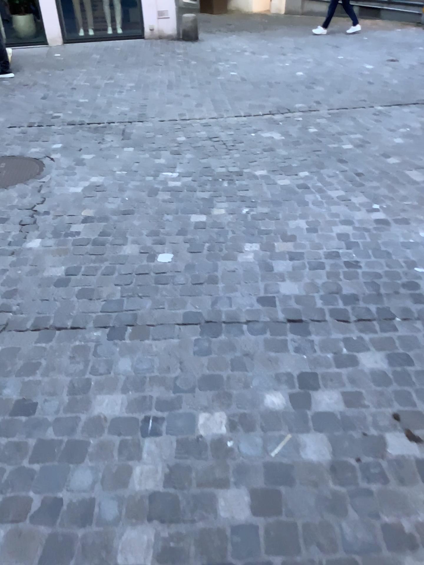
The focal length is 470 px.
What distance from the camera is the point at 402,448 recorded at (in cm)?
149

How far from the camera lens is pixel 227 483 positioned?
140 centimetres

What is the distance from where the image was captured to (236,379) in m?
1.77

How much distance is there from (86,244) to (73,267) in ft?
0.79

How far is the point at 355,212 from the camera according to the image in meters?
2.97

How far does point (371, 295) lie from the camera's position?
220cm

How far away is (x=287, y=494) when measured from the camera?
1.36 m

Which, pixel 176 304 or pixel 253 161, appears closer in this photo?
pixel 176 304

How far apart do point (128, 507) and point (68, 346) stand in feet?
2.66

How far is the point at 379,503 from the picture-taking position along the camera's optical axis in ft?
4.35

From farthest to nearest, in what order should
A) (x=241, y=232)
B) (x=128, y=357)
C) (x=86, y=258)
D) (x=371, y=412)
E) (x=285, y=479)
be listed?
(x=241, y=232), (x=86, y=258), (x=128, y=357), (x=371, y=412), (x=285, y=479)

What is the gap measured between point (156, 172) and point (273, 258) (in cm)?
156

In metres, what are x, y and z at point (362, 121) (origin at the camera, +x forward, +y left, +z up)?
(4.72, -1.53, 1.57)

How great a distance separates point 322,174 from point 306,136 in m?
0.96

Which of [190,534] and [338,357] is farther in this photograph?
[338,357]

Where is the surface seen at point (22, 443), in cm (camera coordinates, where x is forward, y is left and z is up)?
(154, 62, -55)

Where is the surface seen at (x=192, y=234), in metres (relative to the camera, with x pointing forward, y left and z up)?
(2.80, 0.11, 0.25)

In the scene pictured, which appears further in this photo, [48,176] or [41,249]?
[48,176]

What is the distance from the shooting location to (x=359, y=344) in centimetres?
192

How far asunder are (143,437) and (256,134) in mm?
3515

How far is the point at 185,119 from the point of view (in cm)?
500

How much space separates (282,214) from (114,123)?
8.92 ft

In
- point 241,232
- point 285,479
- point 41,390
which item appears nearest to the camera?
point 285,479
